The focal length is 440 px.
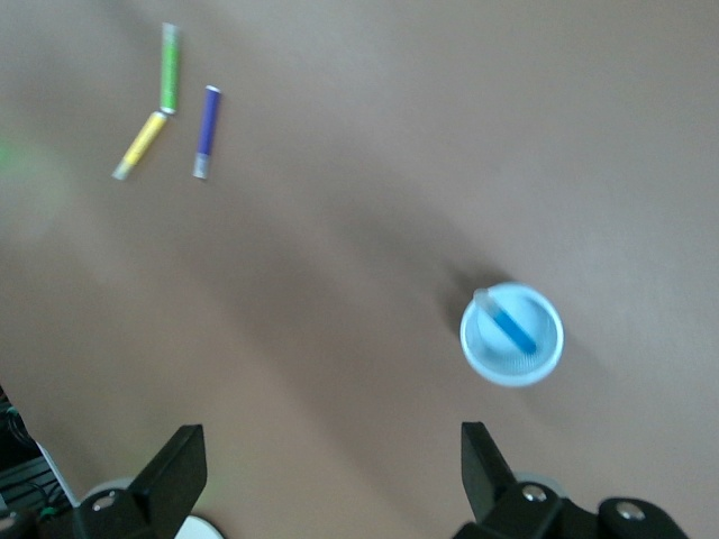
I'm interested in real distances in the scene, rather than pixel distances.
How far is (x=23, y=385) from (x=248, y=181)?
2.047ft

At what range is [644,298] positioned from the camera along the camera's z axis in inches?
17.16

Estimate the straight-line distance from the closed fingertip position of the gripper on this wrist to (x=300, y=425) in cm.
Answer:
45.5

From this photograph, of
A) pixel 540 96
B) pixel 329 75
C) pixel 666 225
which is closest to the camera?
pixel 666 225

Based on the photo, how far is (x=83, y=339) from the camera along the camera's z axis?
0.749m

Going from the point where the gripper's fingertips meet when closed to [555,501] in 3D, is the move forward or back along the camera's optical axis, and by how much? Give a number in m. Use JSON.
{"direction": "back", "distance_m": 0.064}

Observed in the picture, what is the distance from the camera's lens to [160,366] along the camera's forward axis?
0.682 metres

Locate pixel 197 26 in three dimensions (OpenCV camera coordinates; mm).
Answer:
(-247, -367, 644)

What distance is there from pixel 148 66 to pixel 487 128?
54.1cm

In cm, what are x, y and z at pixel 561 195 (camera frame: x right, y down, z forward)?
(21.3, -8.1, 46.4)

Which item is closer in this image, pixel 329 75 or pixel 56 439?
pixel 329 75

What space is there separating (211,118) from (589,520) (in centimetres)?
65.5

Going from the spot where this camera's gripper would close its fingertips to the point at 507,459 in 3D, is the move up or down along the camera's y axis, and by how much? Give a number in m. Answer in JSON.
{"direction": "down", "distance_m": 0.153}

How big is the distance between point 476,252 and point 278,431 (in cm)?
36.3

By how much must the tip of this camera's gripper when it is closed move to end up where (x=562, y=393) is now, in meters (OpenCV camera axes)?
(0.226, 0.072, 0.302)

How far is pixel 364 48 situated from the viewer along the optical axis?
1.789ft

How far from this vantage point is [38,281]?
0.792m

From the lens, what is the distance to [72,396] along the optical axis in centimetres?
76.2

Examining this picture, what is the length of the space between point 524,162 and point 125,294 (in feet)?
2.075

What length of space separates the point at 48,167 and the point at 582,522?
37.30 inches

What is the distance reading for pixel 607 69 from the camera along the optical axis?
44.5 cm

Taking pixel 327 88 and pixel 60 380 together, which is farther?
pixel 60 380

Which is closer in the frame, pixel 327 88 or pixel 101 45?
pixel 327 88

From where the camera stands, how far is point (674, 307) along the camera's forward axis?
1.399 feet

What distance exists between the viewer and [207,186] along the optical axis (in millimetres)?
642

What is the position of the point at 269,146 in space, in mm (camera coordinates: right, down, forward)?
(-129, -173, 600)

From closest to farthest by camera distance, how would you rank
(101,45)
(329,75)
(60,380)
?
(329,75) < (101,45) < (60,380)
